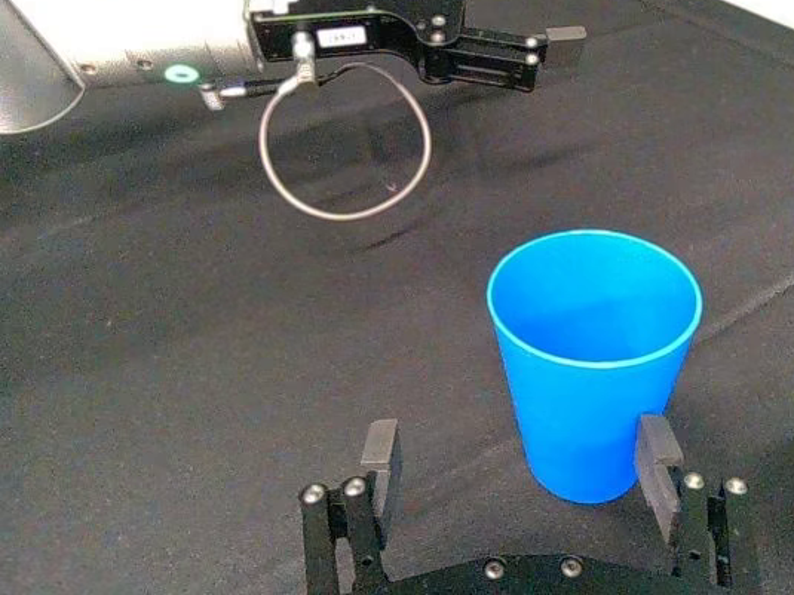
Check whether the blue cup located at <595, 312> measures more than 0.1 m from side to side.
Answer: nope
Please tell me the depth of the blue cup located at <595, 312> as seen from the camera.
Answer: 21.4 cm
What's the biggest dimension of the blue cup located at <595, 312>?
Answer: 9.2 cm
